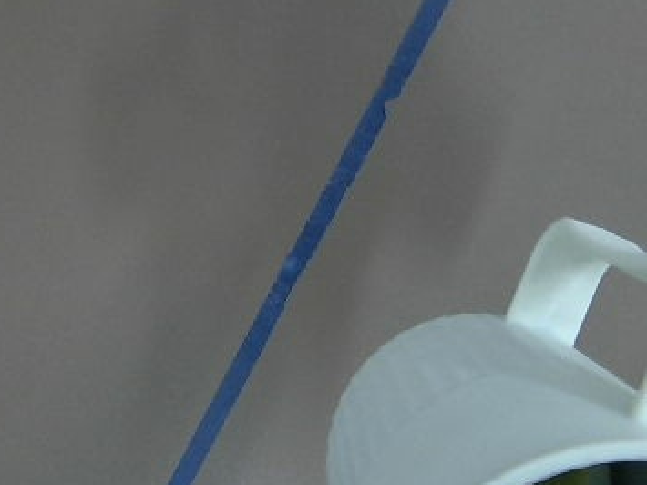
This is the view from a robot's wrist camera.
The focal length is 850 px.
Prompt: From where this photo was taken, how far away is the spot at (259, 319) in cm? Number only.
Response: 38.3

Prompt: How far from the camera would you say the spot at (527, 433) is in cm? Number only.
Response: 14.3

Prompt: Work out how far the spot at (565, 407) is from the camera's viewpoint. Give it in cm. Number only.
Response: 15.2

